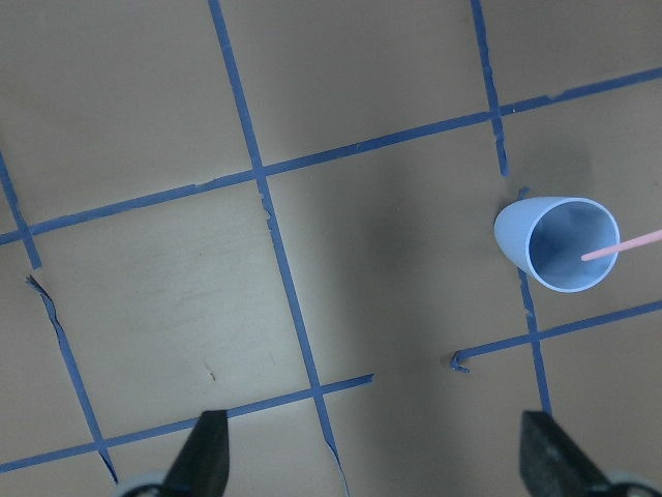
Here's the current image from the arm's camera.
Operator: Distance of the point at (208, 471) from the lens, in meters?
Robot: 0.123 m
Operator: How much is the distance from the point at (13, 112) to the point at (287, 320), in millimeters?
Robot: 332 mm
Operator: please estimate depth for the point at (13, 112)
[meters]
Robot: 0.457 m
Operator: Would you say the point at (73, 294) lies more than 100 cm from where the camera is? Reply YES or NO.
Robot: NO
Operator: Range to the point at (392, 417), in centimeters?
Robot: 52.4 cm
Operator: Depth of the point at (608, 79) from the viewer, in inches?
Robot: 18.6 in
